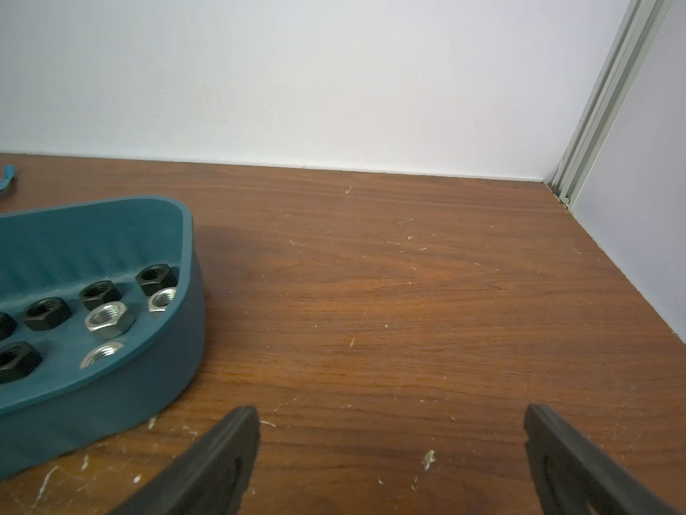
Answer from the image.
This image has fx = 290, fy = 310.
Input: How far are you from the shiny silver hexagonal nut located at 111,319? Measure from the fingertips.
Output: Distance from the fingertips to the shiny silver hexagonal nut located at 111,319: 245 millimeters.
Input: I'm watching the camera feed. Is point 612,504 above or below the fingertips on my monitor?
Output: In the picture, point 612,504 is below the fingertips.
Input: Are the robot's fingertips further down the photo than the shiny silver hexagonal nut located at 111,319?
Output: Yes.
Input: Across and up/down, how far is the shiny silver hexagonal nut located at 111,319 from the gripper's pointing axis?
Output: Go 212 millimeters left and 48 millimeters down.
